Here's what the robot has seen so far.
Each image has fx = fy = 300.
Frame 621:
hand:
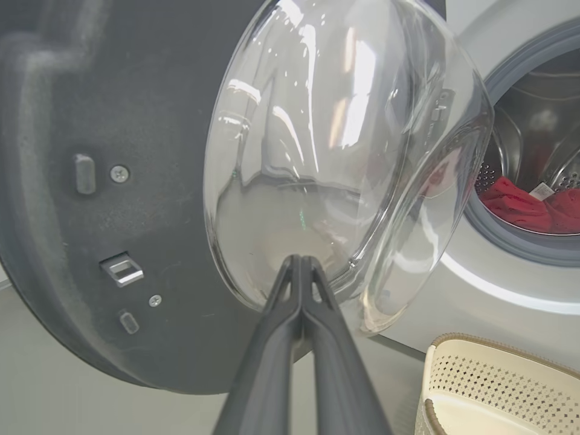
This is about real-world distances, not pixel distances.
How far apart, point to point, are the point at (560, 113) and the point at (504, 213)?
Roughly 30.8 cm
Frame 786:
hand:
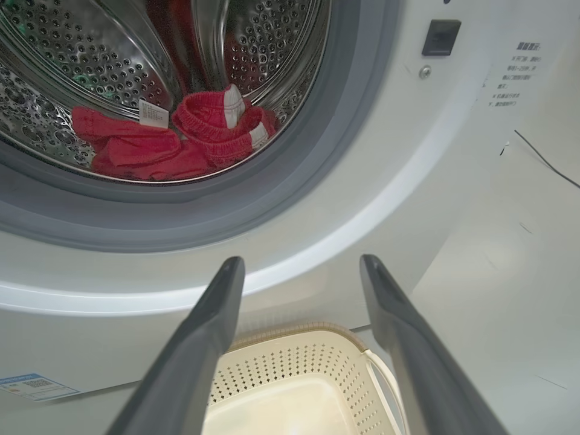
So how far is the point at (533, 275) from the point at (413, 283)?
Roughly 41.2 cm
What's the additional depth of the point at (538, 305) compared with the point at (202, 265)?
Roughly 27.2 cm
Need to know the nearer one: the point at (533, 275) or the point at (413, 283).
The point at (413, 283)
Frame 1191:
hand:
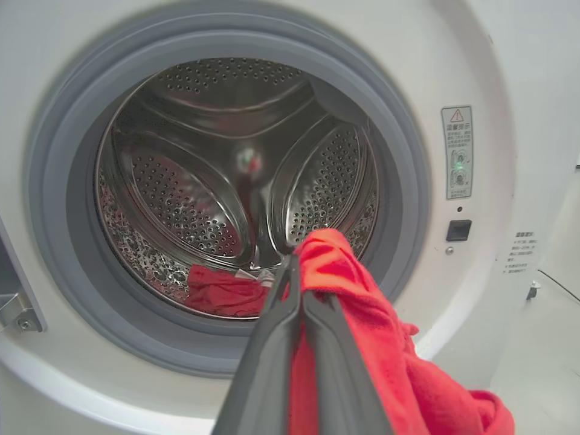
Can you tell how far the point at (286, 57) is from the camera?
Roughly 19.8 cm
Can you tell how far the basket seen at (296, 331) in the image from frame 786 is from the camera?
Roughly 37.2 cm
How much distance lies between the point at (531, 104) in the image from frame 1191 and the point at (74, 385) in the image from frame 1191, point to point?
Roughly 46.2 cm
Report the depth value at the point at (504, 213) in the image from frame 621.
Roughly 50.6 cm
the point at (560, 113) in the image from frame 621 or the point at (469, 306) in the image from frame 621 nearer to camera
The point at (469, 306) in the image from frame 621
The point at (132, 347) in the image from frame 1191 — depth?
Roughly 26.5 cm
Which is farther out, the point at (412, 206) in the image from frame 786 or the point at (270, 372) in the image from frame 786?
The point at (270, 372) in the image from frame 786
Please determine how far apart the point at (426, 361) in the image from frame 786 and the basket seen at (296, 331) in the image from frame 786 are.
Roughly 33.4 cm
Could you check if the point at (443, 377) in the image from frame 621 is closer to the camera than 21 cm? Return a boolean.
False
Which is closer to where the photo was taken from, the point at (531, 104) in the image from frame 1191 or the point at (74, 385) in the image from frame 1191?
The point at (531, 104) in the image from frame 1191
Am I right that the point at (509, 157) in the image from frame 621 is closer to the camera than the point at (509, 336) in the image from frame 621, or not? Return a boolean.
False
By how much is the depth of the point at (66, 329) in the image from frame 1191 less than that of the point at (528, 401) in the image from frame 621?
21.7 cm
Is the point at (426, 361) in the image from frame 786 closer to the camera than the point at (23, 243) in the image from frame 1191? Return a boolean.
True
